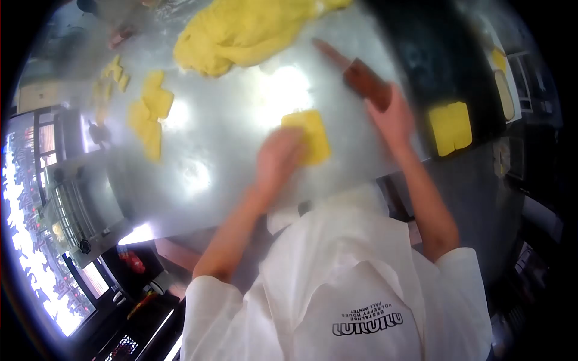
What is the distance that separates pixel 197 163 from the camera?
0.517 m

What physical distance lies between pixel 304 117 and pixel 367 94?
160 mm

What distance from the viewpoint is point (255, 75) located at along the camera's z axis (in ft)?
1.400

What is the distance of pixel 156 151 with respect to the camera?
1.727 feet

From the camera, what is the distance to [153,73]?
454 millimetres

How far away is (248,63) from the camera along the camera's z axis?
1.336ft

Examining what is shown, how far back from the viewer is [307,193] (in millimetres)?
475

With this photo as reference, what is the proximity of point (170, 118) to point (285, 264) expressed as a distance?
21.89 inches

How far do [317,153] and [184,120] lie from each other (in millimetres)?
415

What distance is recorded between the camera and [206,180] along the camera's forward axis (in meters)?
0.534

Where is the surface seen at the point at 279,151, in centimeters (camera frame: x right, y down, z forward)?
(-1.2, -4.4, 33.8)

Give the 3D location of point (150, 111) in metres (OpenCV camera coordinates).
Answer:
(-0.464, -0.221, 0.483)

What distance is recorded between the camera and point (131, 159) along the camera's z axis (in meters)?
0.530

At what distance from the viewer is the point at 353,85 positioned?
36.4 centimetres

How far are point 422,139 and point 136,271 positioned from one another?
11.396 ft

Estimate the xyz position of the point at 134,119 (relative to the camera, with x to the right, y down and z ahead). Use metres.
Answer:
(-0.556, -0.209, 0.489)
